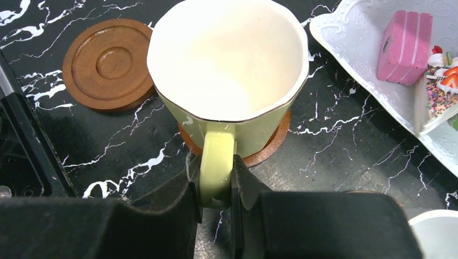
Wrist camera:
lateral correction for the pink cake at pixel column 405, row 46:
right
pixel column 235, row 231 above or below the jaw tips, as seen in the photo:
below
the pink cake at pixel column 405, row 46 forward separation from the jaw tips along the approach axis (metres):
0.12
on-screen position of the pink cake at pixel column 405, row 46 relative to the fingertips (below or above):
above
